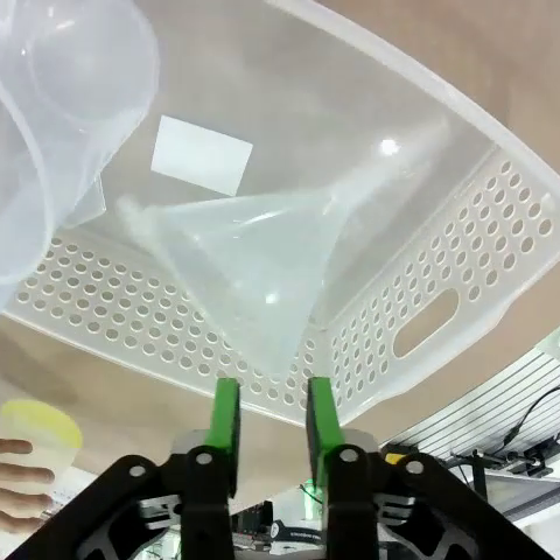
- physical length of the white card (cm): 5.2
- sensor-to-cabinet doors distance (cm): Not in the image
